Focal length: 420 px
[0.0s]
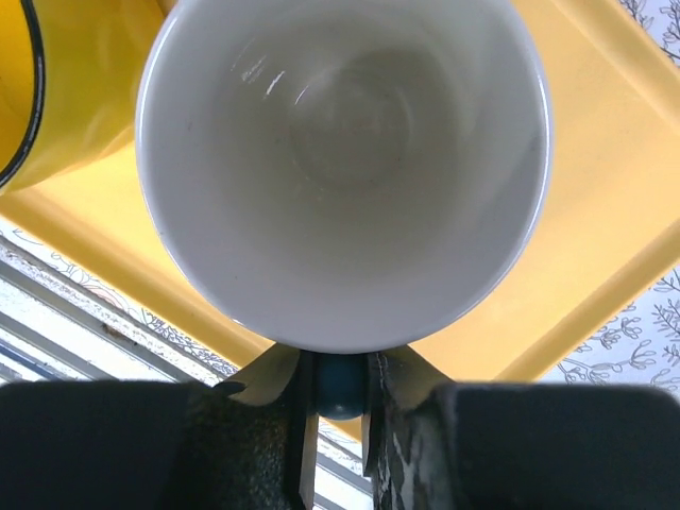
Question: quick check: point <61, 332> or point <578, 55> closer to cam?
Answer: point <578, 55>

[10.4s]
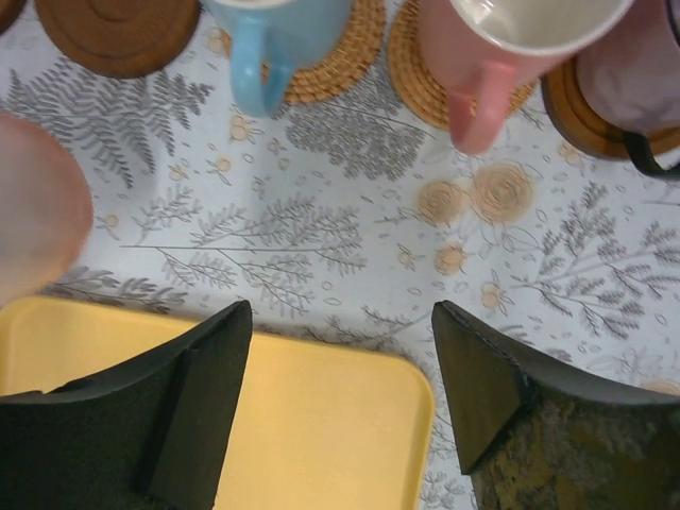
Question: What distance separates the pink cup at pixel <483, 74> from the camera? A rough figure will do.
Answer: roughly 179 millimeters

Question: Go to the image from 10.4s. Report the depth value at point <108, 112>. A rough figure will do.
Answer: roughly 280 millimeters

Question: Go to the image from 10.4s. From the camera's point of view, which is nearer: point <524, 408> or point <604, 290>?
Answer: point <524, 408>

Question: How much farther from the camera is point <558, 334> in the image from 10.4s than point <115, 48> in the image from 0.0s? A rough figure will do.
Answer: 159 millimeters

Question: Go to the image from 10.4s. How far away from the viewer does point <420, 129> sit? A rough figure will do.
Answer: roughly 272 millimeters

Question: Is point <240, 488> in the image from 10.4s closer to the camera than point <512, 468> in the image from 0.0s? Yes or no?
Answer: no

